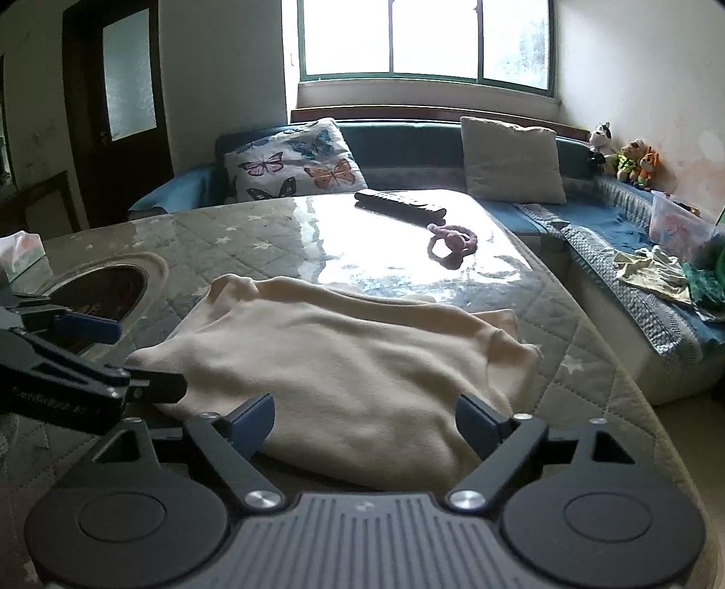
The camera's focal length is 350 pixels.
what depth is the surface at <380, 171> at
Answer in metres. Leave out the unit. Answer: 1.832
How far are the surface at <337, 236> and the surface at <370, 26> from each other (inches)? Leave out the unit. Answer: 101.5
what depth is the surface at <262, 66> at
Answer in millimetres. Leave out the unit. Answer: 1642
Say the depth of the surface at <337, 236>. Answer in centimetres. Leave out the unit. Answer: 46.7
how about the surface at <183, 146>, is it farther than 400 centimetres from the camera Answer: no
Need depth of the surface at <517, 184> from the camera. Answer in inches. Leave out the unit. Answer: 67.1
